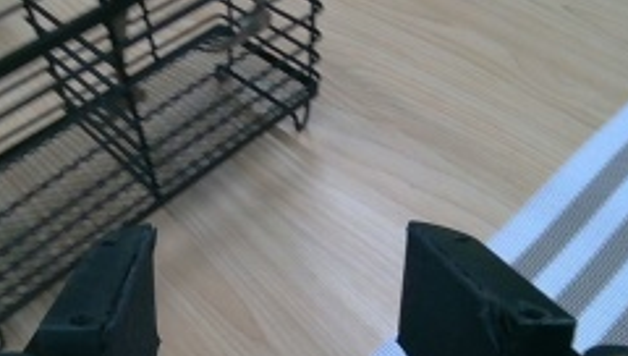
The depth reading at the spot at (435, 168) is 12 in.
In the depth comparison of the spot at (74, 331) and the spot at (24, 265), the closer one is the spot at (74, 331).
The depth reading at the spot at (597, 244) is 11 in.
